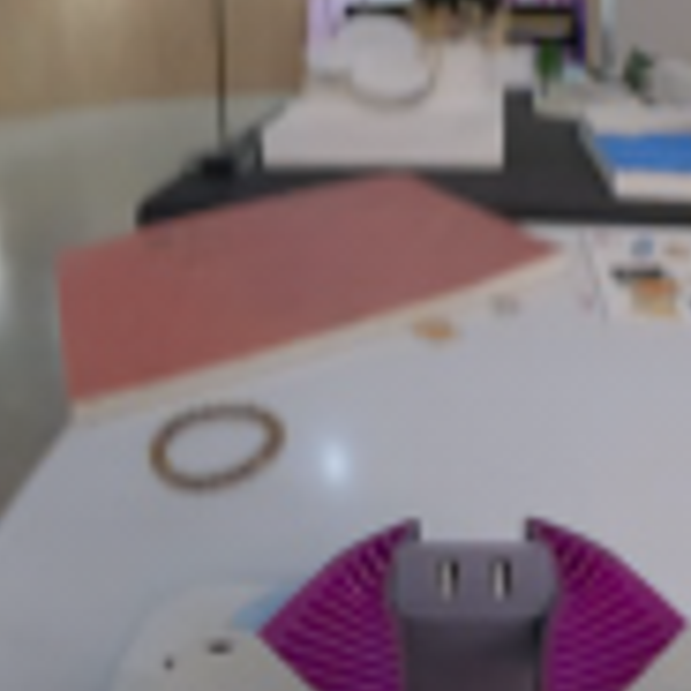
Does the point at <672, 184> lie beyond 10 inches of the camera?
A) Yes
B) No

A

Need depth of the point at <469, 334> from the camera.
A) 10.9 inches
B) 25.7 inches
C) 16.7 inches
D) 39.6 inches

C

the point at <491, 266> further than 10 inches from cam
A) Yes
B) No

A

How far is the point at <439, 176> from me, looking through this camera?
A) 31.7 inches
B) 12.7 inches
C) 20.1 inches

A

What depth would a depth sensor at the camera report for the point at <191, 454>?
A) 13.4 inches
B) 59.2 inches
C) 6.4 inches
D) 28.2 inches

A

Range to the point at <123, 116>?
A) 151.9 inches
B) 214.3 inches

B

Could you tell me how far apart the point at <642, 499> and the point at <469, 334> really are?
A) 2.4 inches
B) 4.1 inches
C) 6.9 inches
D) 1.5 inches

C

